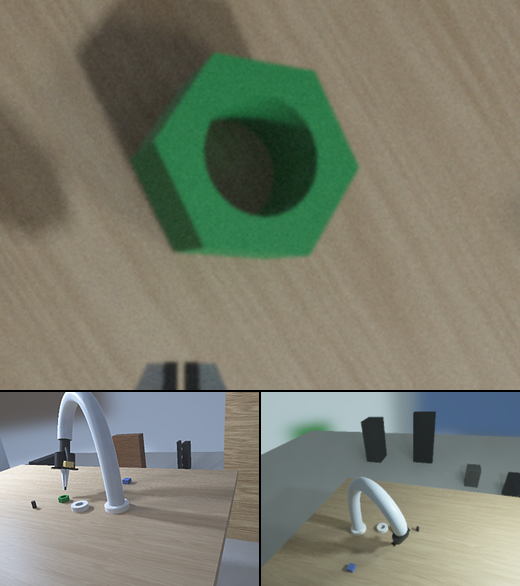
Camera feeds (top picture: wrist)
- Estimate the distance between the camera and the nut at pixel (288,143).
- about 13.5 centimetres
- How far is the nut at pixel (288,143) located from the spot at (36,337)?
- about 6.7 centimetres
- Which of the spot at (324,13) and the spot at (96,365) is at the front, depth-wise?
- the spot at (96,365)
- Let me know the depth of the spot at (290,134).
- about 13.3 centimetres
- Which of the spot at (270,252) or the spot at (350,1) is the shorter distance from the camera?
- the spot at (270,252)
